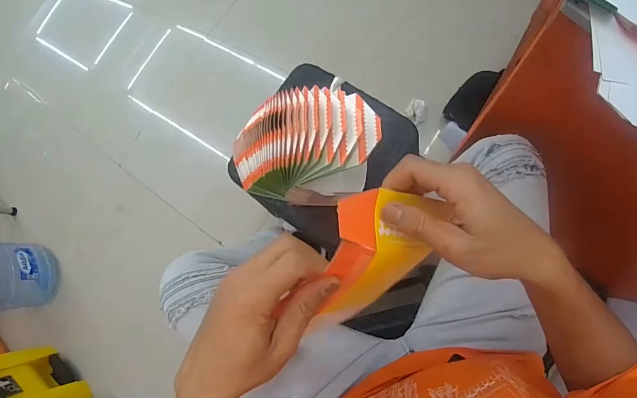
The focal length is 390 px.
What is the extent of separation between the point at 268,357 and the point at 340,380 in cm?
31.0

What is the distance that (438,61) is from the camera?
143.7 cm

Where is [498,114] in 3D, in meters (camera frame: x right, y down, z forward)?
(0.322, -0.157, 0.626)

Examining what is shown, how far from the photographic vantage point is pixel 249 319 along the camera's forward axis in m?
0.24

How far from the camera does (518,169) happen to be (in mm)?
520

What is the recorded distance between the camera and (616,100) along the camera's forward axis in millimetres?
289

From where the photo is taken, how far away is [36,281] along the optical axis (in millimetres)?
1120

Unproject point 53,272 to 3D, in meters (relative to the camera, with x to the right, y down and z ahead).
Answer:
(-1.040, 0.264, 1.235)

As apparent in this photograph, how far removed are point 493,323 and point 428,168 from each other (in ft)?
1.14

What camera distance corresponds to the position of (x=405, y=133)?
2.286 feet

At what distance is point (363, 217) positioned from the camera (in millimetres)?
277

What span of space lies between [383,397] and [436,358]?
98 mm

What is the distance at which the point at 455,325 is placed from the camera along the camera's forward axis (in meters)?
0.52

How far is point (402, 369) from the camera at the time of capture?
47.9 centimetres

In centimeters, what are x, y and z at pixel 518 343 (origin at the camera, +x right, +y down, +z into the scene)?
(27.7, 18.8, 45.0)
